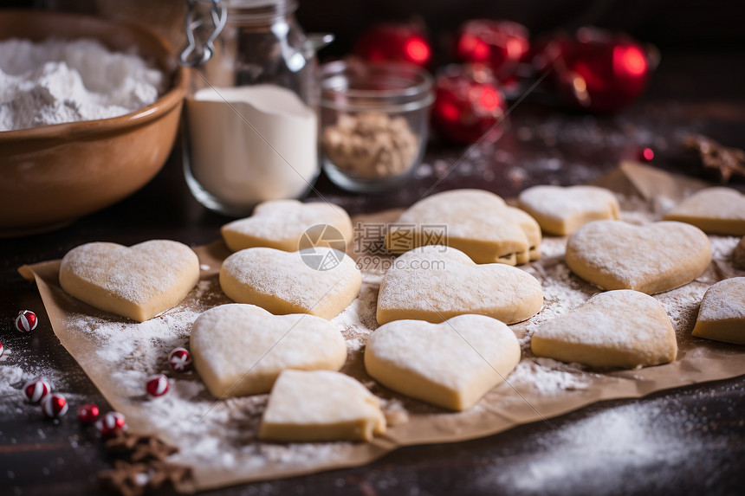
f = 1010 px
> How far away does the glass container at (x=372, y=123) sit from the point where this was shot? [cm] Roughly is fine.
As far as I can tell, the glass container at (x=372, y=123) is 53 cm from the camera.
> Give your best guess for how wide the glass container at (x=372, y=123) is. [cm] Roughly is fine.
To fit around the glass container at (x=372, y=123), the fingers should spread 7 cm.
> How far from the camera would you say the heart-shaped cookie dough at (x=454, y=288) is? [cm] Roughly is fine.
Relative to the camera, the heart-shaped cookie dough at (x=454, y=288) sits at a depth of 43 cm.
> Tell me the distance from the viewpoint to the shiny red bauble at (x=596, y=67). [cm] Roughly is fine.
The camera sees the shiny red bauble at (x=596, y=67) at a depth of 61 cm.
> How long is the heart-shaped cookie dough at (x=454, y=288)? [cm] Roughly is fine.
The physical length of the heart-shaped cookie dough at (x=454, y=288) comes to roughly 7 cm.
